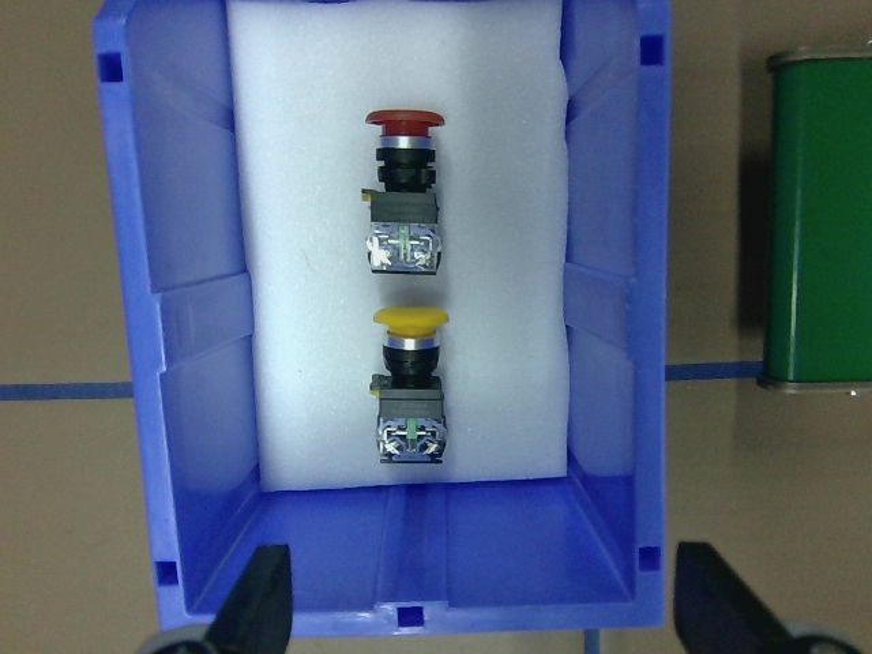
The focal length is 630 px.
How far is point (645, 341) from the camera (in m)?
0.235
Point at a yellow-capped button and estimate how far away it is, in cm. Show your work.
Pixel: (406, 320)
Opposite edges: (376, 322), (446, 322)
Span in pixels = 446 - 376 = 70 px
True span: about 3.5 cm
Depth = focal length * true span / span in pixels = 630 * 3.5 / 70 = 31.5 cm
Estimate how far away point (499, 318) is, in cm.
34.2
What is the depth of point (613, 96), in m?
0.250
